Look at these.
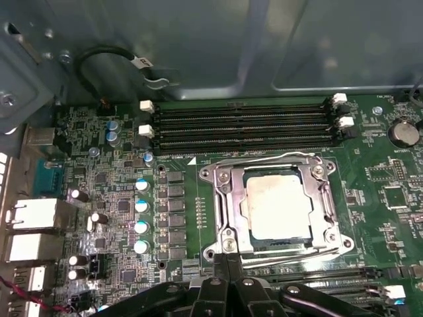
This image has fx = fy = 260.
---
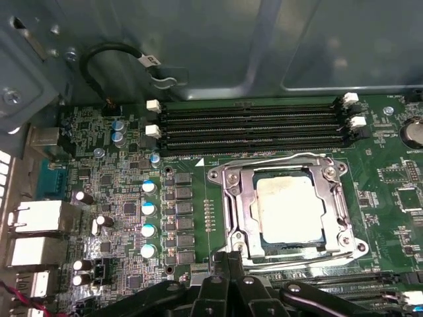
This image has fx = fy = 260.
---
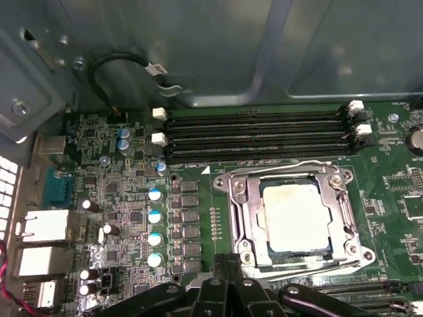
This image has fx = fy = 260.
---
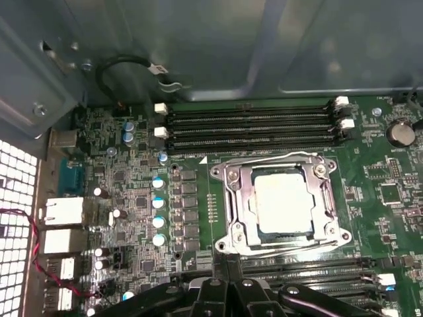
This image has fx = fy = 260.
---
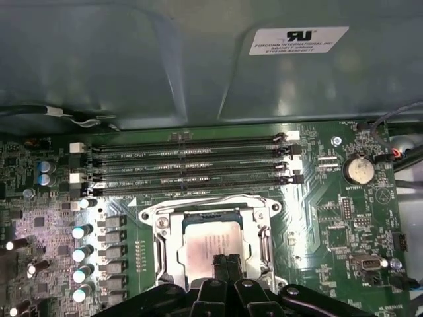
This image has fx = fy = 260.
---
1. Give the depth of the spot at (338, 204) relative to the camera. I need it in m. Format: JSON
{"answer_m": 0.197}
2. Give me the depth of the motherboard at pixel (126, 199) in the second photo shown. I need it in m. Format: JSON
{"answer_m": 0.180}
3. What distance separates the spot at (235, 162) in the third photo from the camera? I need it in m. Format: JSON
{"answer_m": 0.194}
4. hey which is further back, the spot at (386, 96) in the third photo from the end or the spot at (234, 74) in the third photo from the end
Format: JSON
{"answer": "spot at (386, 96) in the third photo from the end"}
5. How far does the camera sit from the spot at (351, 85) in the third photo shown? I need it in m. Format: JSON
{"answer_m": 0.199}
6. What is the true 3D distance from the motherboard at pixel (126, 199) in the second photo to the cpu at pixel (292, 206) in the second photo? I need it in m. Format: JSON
{"answer_m": 0.112}
